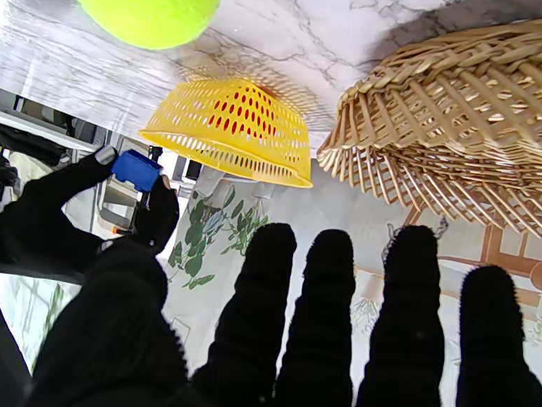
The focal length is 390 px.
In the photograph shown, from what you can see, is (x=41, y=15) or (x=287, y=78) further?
(x=41, y=15)

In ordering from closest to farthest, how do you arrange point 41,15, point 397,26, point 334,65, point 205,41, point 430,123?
point 430,123 < point 397,26 < point 334,65 < point 205,41 < point 41,15

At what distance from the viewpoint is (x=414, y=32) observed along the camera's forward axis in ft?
0.706

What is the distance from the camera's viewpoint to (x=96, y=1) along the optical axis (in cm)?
16.7

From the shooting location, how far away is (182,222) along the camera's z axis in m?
1.207

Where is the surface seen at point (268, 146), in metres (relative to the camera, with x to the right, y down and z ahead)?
(-0.002, -0.052, 0.361)

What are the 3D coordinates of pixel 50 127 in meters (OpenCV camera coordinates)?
(-0.851, -0.292, 1.575)

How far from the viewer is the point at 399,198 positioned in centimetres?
35.9

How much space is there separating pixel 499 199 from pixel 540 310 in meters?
0.343

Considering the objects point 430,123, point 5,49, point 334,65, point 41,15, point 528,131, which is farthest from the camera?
point 5,49

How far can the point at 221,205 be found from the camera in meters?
1.105

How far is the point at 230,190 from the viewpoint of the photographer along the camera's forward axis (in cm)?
110.5

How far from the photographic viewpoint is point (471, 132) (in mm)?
157

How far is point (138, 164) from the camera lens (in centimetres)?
31.8

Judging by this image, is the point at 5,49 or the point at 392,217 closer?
the point at 5,49

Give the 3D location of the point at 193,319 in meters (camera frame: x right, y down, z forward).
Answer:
(-0.199, 0.303, 1.004)

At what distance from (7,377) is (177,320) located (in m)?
4.086

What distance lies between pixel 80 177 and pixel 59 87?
0.421m

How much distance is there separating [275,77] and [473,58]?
0.661 feet

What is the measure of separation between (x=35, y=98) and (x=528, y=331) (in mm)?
977

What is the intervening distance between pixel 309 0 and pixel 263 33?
0.059 metres

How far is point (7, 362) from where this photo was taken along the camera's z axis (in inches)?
162.33

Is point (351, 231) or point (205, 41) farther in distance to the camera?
point (351, 231)
